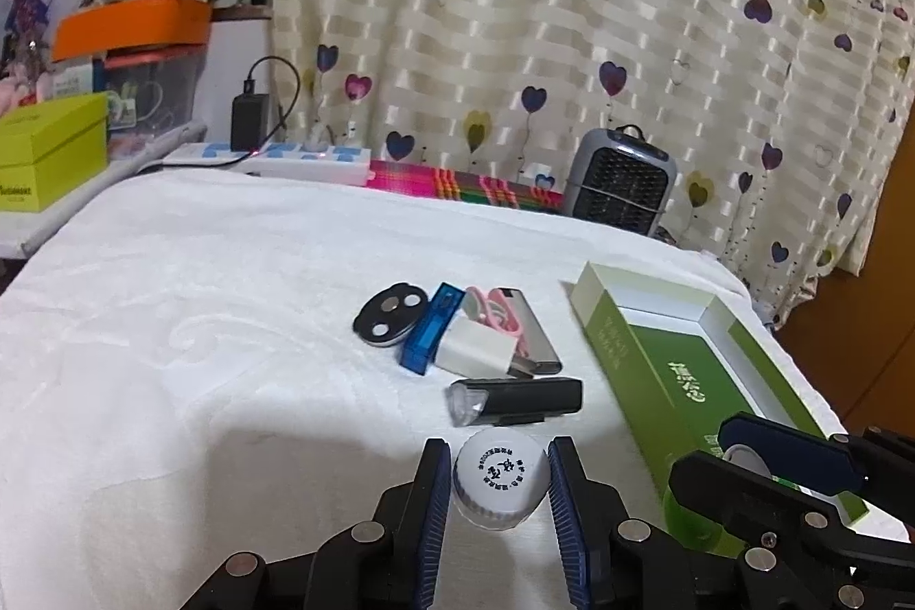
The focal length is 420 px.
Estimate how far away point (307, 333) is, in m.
0.22
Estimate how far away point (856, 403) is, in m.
0.73
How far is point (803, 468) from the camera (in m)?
0.12
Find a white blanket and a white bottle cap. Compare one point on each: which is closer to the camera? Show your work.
White blanket: pixel (170, 396), depth: about 16.0 cm
White bottle cap: pixel (502, 471), depth: about 10.7 cm
Compare the depths: 10.7 < 16.0
Closer to the camera: white bottle cap
